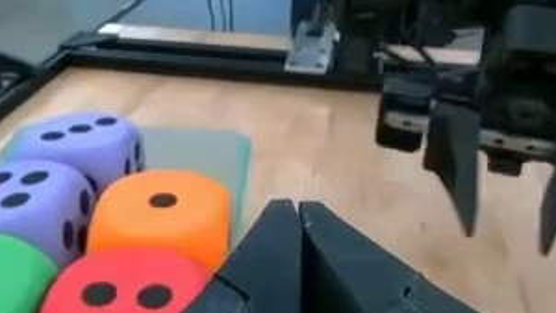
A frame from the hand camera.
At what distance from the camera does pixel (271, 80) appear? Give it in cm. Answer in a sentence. The camera is separated from pixel (271, 80) by 71.8 centimetres.
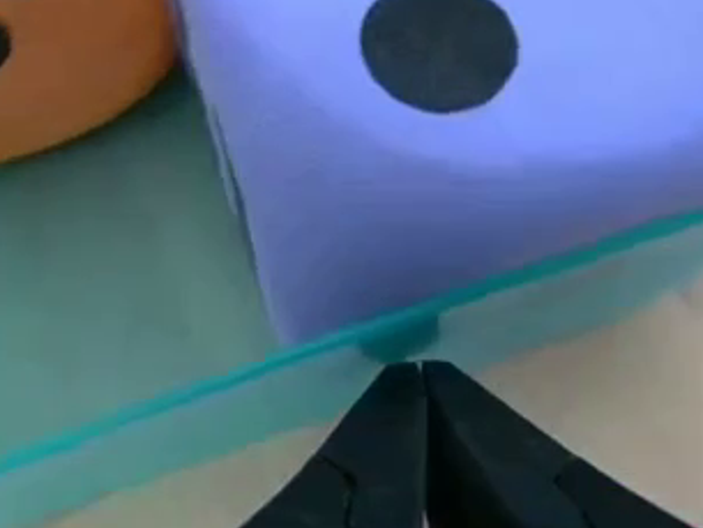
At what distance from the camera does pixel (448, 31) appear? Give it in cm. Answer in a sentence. The camera is separated from pixel (448, 31) by 9.9 centimetres.
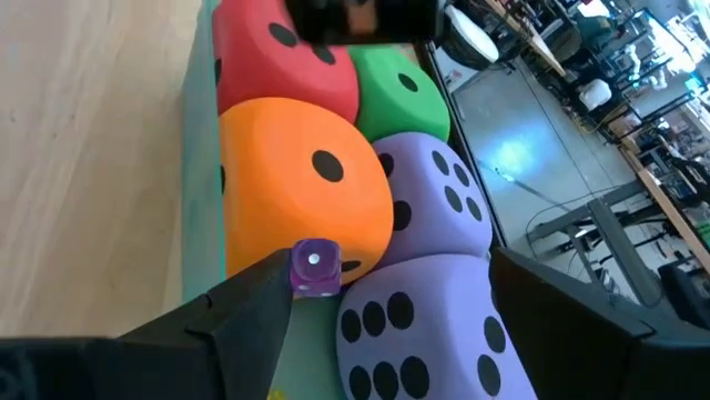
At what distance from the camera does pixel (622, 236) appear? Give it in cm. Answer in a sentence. The camera is separated from pixel (622, 236) by 202.0 centimetres.
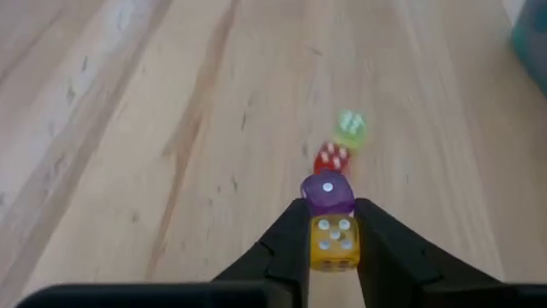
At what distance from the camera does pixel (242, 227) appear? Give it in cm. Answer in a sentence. The camera is separated from pixel (242, 227) by 14.6 centimetres.
